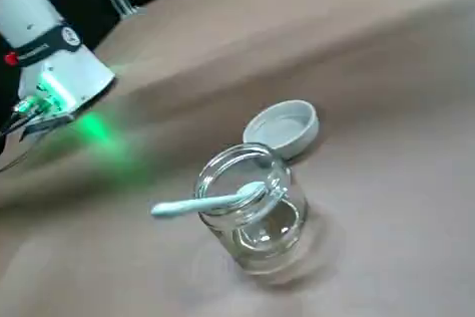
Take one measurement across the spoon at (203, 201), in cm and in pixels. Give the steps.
Real size: about 8.0 cm
Edge pixels: (151, 214), (264, 188)
Apparent size = sqrt((264 - 151)^2 + (214 - 188)^2) = 116 px
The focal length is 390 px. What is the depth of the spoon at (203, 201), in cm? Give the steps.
Distance = focal length * real size / apparent size = 390 * 8.0 / 116 = 26.9 cm
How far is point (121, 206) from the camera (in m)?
0.480
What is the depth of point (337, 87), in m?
0.467
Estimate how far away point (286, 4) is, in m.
0.754
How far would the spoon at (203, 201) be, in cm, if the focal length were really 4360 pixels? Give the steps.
Distance = focal length * real size / apparent size = 4360 * 8.0 / 116 = 300.7 cm
